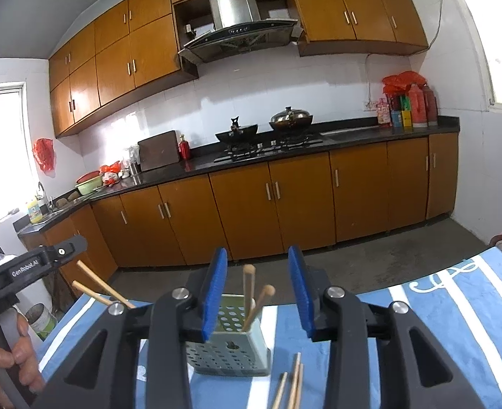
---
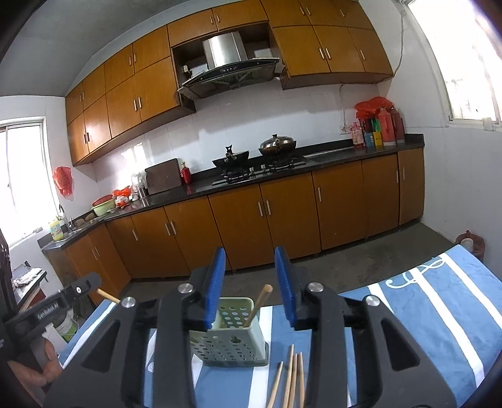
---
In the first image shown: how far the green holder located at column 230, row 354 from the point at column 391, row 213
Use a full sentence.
The straight-line distance between the green holder located at column 230, row 354 and the point at column 391, row 213 is 5.0 ft.
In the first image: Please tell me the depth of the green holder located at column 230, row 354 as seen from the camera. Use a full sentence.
The photo places the green holder located at column 230, row 354 at a depth of 0.8 ft.
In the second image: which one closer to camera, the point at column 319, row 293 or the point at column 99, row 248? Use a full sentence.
For the point at column 319, row 293 versus the point at column 99, row 248, closer to the camera is the point at column 319, row 293.
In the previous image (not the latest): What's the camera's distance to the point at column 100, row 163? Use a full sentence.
The range from the camera to the point at column 100, row 163 is 6.5 ft.
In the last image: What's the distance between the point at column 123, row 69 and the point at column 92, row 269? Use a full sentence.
From the point at column 123, row 69 to the point at column 92, row 269 it is 6.2 ft.
